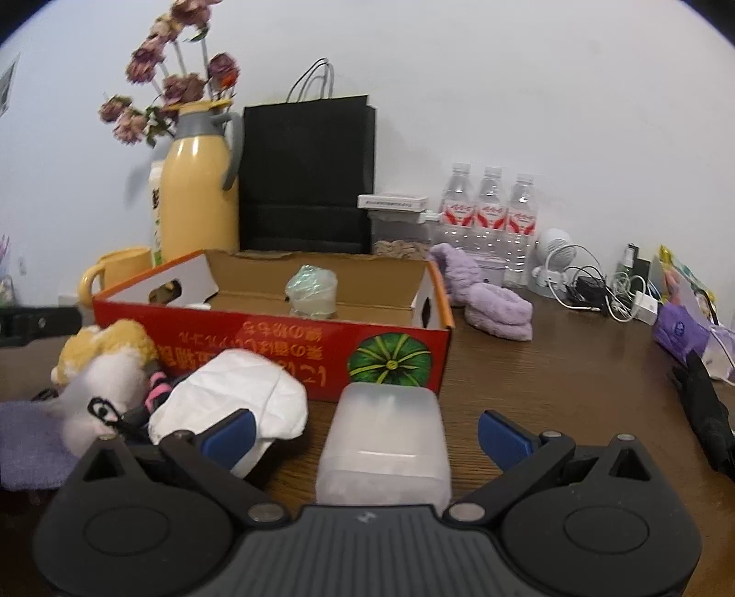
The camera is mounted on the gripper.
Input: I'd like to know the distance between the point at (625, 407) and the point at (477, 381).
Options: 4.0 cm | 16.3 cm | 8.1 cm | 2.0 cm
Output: 16.3 cm
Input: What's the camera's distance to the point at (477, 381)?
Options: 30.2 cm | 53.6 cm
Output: 30.2 cm
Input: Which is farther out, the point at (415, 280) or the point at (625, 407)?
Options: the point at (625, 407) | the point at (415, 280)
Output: the point at (415, 280)
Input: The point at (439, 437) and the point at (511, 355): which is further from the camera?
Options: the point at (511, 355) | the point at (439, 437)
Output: the point at (511, 355)
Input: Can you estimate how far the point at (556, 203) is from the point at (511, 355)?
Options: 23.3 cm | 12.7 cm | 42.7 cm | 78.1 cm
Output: 42.7 cm
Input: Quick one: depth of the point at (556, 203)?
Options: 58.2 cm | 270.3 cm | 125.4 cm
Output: 58.2 cm
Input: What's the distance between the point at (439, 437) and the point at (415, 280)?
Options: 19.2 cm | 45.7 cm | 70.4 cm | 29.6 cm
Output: 29.6 cm
